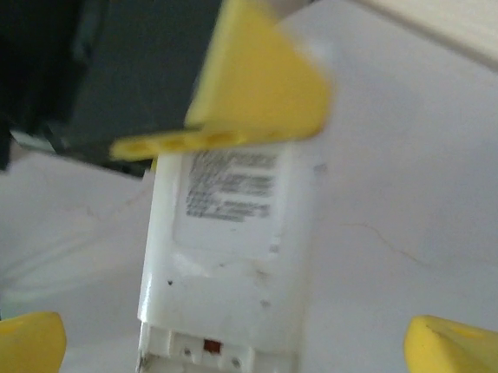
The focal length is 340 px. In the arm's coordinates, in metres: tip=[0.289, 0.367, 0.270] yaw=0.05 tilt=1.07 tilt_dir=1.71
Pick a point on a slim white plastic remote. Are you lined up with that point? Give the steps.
Slim white plastic remote: pixel (229, 260)
Spot straight below the gripper: (237, 335)
Offset right in the picture ≈ -0.001 m
Offset up in the picture ≈ 0.019 m
Picture right, in the arm's axes = (cos(yaw), sin(yaw)) = (cos(0.05), sin(0.05)) = (0.999, 0.050)
Picture up, in the arm's axes = (-sin(yaw), cos(yaw)) = (-0.050, 0.999)
Move = offset right * picture right + offset up * picture up = -0.001 * (0.999, 0.050) + 0.019 * (-0.050, 0.999) = (-0.002, 0.019) m
New position = tip + move = (0.289, 0.367) + (-0.002, 0.019) = (0.287, 0.386) m
Distance to move = sqrt((-0.002)^2 + 0.019^2) = 0.019 m
Lined up (within 0.02 m)? 0.019 < 0.02, so yes
